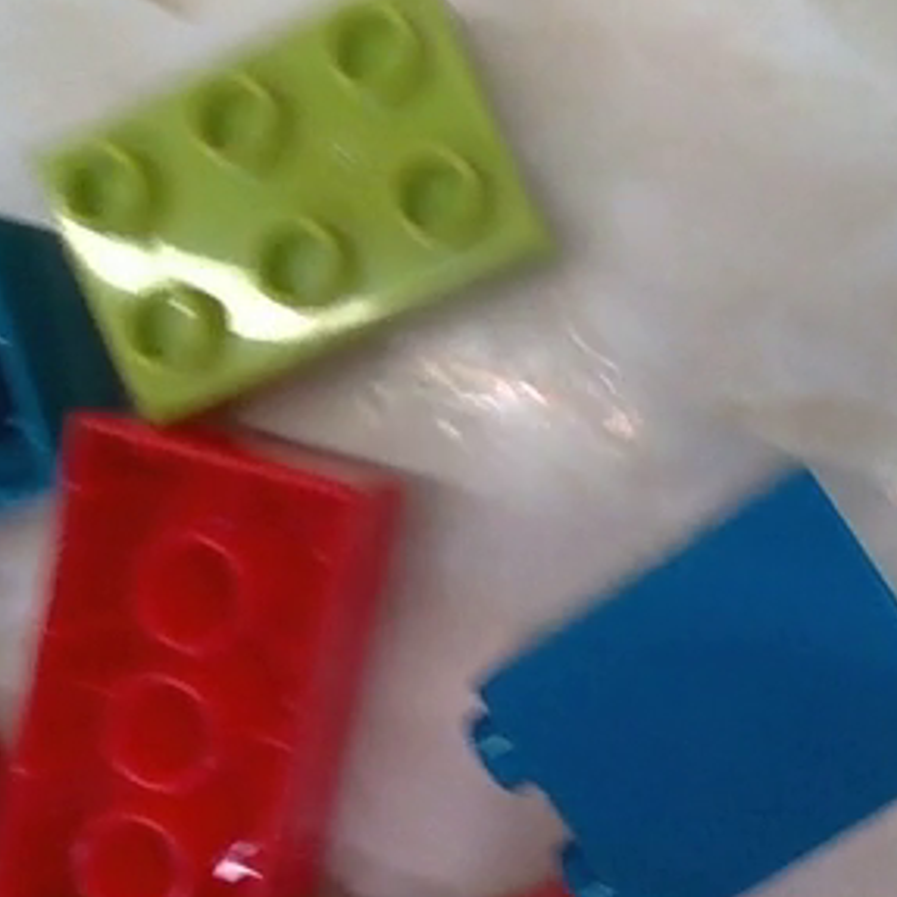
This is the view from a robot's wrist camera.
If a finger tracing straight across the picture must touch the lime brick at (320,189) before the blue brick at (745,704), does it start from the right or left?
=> left
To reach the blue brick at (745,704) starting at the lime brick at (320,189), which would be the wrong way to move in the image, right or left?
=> left
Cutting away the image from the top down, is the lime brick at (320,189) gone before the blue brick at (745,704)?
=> yes
